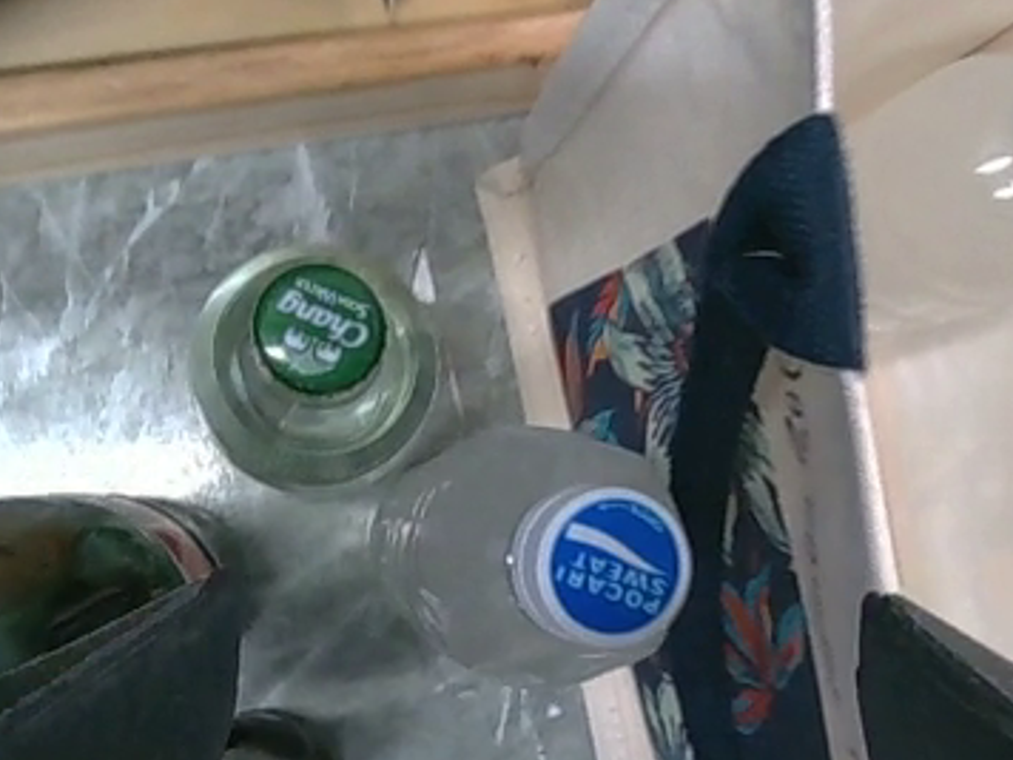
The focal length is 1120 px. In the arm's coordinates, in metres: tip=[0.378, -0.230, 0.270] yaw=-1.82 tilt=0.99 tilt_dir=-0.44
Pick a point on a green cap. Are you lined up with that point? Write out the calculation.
Green cap: pixel (320, 317)
Where the gripper would land if it went straight down: (454, 595)
Gap right in the picture ~ -0.028 m
Gap up in the picture ~ 0.057 m
Picture right, in the arm's axes = (cos(yaw), sin(yaw)) = (cos(-1.82), sin(-1.82)) = (-0.247, -0.969)
Picture up, in the arm's axes = (-sin(yaw), cos(yaw)) = (0.969, -0.247)
Move = gap right * picture right + gap up * picture up = -0.028 * (-0.247, -0.969) + 0.057 * (0.969, -0.247) = (0.062, 0.013) m
New position = tip + move = (0.378, -0.230) + (0.062, 0.013) = (0.440, -0.217) m
Distance to move = sqrt(0.062**2 + 0.013**2) = 0.063 m
Lined up (within 0.02 m)? 0.063 >= 0.02, so no
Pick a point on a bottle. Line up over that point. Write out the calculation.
Bottle: pixel (533, 550)
Where the gripper would land if it went straight down: (454, 595)
Gap right in the picture ~ 0.010 m
Gap up in the picture ~ 0.009 m
Picture right, in the arm's axes = (cos(yaw), sin(yaw)) = (cos(-1.82), sin(-1.82)) = (-0.247, -0.969)
Picture up, in the arm's axes = (-sin(yaw), cos(yaw)) = (0.969, -0.247)
Move = gap right * picture right + gap up * picture up = 0.010 * (-0.247, -0.969) + 0.009 * (0.969, -0.247) = (0.006, -0.012) m
New position = tip + move = (0.378, -0.230) + (0.006, -0.012) = (0.384, -0.242) m
Distance to move = sqrt(0.006**2 + (-0.012)**2) = 0.013 m
Lined up before moving (within 0.02 m)? 0.013 < 0.02, so yes
